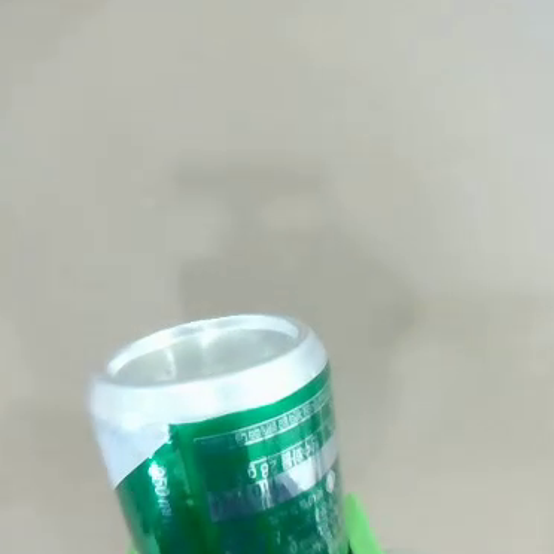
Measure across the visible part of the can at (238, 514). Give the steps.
True span: about 4.6 cm
Endpoints: (129, 526), (339, 504)
Apparent span = sqrt((339 - 129)^2 + (526 - 504)^2) = 211 px
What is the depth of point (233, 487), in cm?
10.3
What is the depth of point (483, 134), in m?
0.273
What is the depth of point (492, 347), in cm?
30.1
